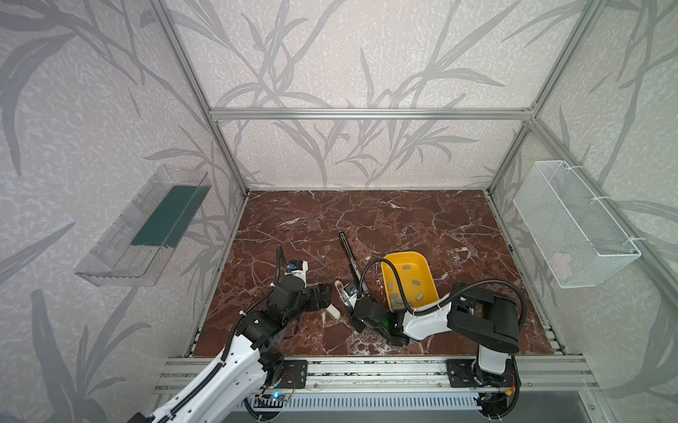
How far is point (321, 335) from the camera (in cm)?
82.6
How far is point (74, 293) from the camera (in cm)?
52.8
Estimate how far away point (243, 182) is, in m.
1.22
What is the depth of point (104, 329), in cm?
59.0
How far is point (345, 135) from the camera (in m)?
1.06
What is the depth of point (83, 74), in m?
0.54
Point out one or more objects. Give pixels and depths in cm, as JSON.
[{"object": "white wire mesh basket", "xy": [588, 255], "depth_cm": 62.2}, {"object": "aluminium frame back crossbar", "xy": [348, 113], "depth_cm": 98.2}, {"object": "green circuit board left base", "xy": [278, 397], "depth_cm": 71.9}]
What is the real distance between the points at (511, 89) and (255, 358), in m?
1.12
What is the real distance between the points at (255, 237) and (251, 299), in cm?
26.4
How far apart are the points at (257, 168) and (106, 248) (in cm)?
66.8
